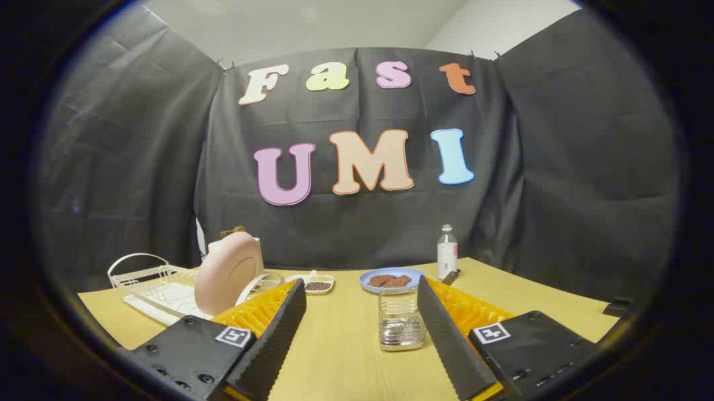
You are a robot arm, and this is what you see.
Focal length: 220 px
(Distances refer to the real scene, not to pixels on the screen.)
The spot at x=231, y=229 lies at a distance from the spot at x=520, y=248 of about 1494 millimeters.
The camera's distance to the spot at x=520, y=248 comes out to 890 millimeters.
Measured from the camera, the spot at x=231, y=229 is 962 millimeters away.
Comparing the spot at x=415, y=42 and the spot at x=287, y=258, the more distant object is the spot at x=415, y=42.
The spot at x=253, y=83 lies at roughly 993 millimeters from the camera.
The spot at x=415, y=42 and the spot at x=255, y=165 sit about 1776 millimeters from each other.
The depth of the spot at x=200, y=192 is 951 millimeters.
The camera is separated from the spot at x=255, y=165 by 981 millimeters.
